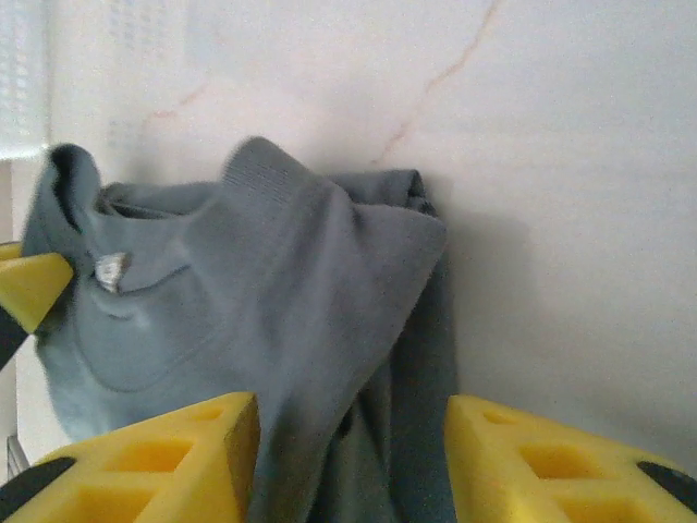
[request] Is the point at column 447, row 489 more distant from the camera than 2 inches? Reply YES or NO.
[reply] YES
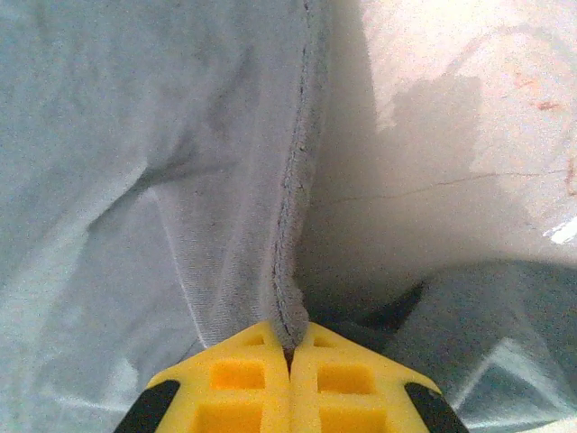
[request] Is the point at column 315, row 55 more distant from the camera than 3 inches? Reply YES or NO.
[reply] YES
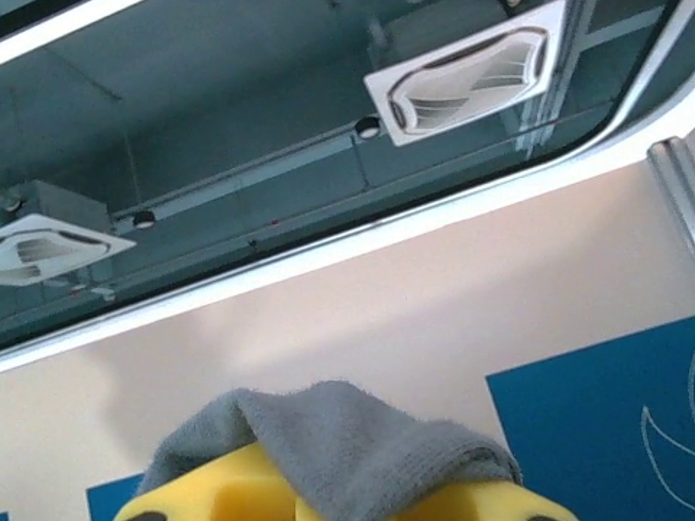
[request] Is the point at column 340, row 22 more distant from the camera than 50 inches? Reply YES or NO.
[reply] YES
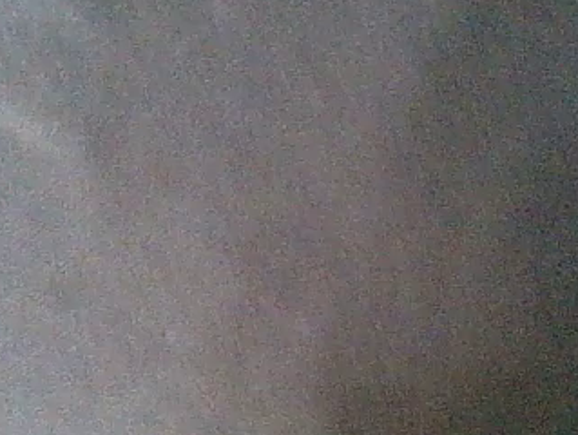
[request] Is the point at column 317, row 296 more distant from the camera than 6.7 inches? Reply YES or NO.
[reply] NO
